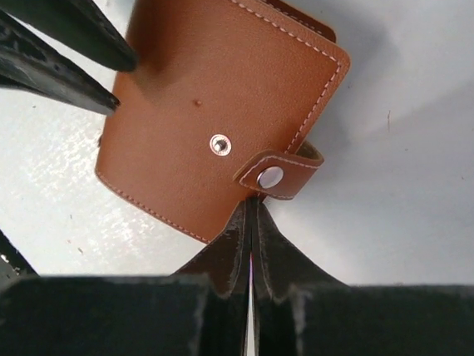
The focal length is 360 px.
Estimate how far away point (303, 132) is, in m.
0.125
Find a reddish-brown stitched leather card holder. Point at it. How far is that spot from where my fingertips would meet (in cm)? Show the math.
Where the fingertips would meet: pixel (251, 208), depth: about 14.9 cm
Reddish-brown stitched leather card holder: pixel (226, 92), depth: about 12.7 cm
Forward = object depth - fingertip depth = 12.7 - 14.9 = -2.2 cm
Right of the fingertips: about -0.8 cm
Down from the fingertips: about -4.3 cm
Straight-line distance = sqrt(forward^2 + right^2 + down^2) = sqrt((-2.2)^2 + (-0.8)^2 + (-4.3)^2) = 4.9 cm
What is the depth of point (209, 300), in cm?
3.5
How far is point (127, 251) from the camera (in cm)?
20.9
